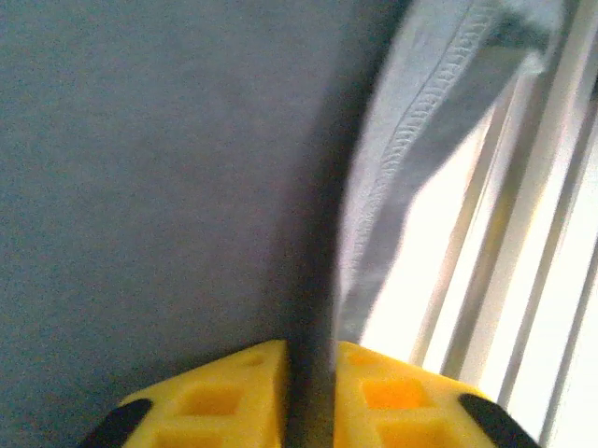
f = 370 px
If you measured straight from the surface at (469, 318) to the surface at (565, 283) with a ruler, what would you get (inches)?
Around 2 inches

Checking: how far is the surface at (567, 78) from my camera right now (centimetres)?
Around 13 centimetres

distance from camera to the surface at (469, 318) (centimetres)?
Around 12 centimetres

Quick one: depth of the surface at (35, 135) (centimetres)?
Around 7 centimetres

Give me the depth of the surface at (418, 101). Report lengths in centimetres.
Around 10 centimetres

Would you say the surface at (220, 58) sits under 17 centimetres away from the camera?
Yes

